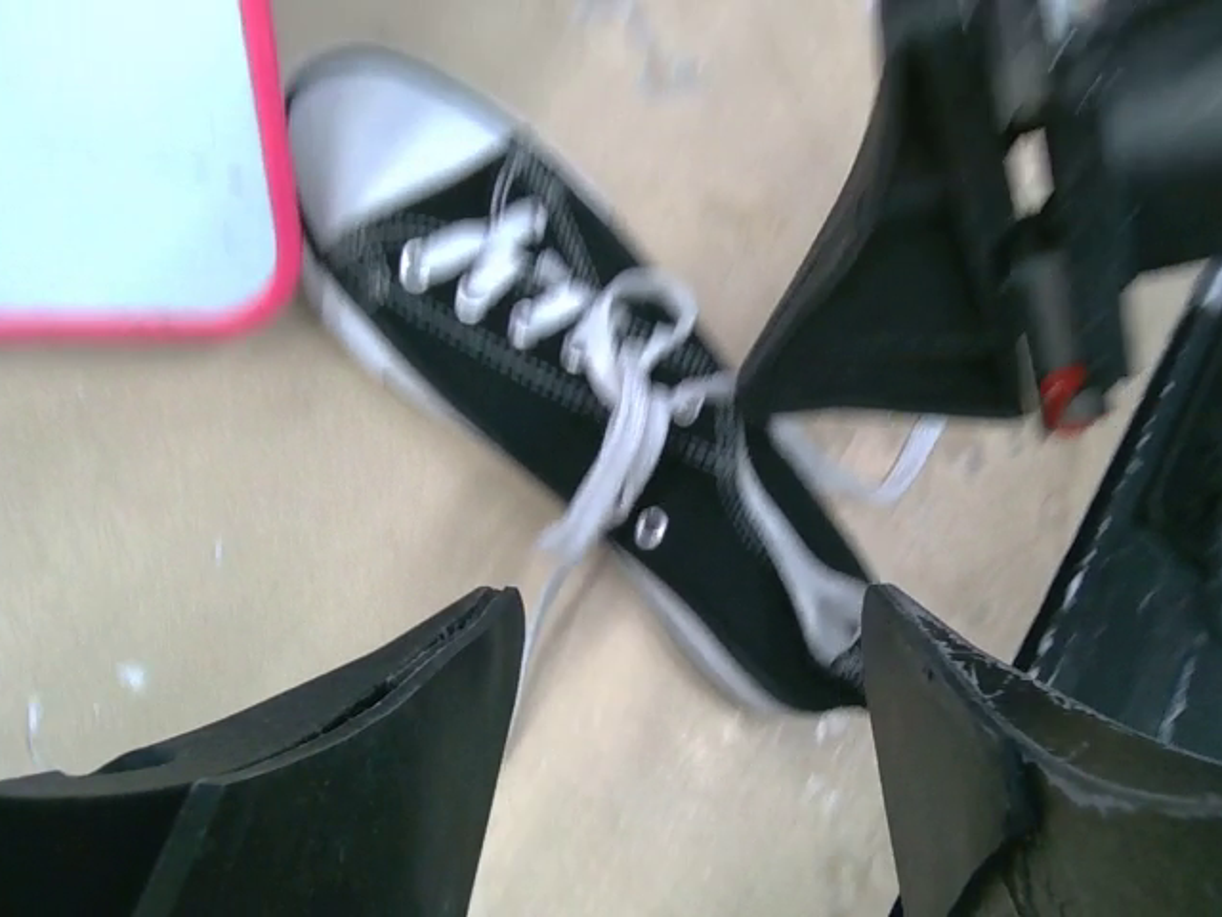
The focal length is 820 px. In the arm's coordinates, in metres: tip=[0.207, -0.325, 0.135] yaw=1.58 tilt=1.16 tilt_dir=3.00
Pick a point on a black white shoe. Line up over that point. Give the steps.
Black white shoe: pixel (480, 287)
Spot straight below the gripper: (577, 654)
Gap right in the picture ~ -0.041 m
Gap up in the picture ~ 0.097 m
Picture right, in the arm's axes = (cos(yaw), sin(yaw)) = (cos(1.58), sin(1.58)) = (-0.009, 1.000)
Picture up, in the arm's axes = (-sin(yaw), cos(yaw)) = (-1.000, -0.009)
Move = gap right * picture right + gap up * picture up = -0.041 * (-0.009, 1.000) + 0.097 * (-1.000, -0.009) = (-0.097, -0.042) m
Target = tip + move = (0.207, -0.325) + (-0.097, -0.042) = (0.110, -0.367) m
Length of the move = sqrt((-0.097)**2 + (-0.042)**2) = 0.106 m
Lined up already (within 0.02 m)? 0.106 >= 0.02, so no
